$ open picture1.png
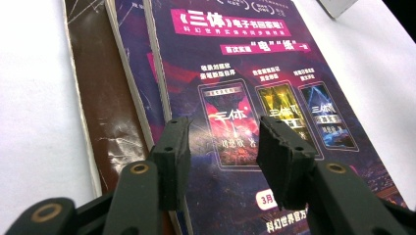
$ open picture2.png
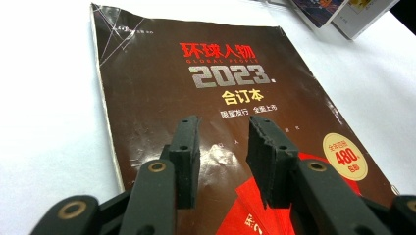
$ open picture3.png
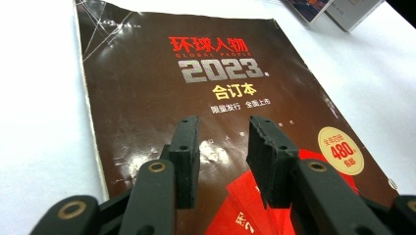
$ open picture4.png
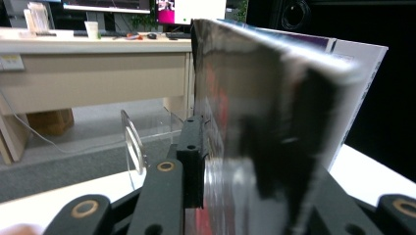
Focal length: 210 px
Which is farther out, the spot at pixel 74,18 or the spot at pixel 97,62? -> the spot at pixel 74,18
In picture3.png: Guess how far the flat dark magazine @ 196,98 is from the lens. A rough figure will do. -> approx. 6 inches
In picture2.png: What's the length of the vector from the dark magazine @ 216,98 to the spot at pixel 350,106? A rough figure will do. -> approx. 7 inches
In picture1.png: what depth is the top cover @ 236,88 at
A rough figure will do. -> approx. 6 inches
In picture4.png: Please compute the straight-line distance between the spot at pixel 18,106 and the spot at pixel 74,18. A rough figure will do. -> approx. 119 inches
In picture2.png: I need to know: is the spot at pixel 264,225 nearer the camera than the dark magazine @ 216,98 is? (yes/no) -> yes
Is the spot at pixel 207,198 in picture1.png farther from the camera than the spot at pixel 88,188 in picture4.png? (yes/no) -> no
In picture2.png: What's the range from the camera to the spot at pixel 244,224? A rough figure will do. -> approx. 5 inches
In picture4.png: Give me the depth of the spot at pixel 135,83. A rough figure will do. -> approx. 58 inches
